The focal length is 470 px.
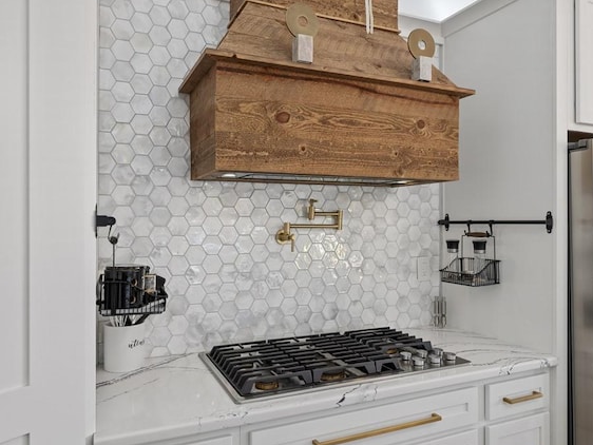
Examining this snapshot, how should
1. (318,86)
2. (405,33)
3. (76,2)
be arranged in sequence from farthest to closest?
(405,33), (318,86), (76,2)

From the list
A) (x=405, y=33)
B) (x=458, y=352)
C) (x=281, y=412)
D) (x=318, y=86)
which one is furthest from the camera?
(x=405, y=33)

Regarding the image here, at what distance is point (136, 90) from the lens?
1.88 metres

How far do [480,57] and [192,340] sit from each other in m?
1.88

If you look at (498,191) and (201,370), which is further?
(498,191)

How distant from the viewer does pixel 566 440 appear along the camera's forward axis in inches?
76.0

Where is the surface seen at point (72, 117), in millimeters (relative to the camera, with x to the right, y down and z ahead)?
(-529, -248, 1105)

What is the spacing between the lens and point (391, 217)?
239cm

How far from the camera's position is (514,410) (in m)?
1.84

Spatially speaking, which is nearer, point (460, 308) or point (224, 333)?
point (224, 333)

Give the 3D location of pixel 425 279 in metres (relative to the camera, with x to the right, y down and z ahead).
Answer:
(0.68, 0.30, 2.49)

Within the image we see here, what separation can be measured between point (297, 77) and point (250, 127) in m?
0.26

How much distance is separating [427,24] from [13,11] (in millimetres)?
2032

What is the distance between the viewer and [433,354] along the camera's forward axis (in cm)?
183

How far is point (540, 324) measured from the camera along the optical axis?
1981 mm

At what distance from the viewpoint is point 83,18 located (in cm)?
112

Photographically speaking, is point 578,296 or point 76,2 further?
point 578,296

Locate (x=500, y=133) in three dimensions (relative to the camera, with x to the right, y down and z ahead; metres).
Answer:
(0.94, -0.41, 2.17)

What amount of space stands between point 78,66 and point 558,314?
1.92 m

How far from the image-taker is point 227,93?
1.55 meters

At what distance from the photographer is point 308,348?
1914mm

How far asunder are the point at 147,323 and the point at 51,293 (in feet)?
2.78

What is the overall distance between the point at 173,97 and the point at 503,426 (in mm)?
1843
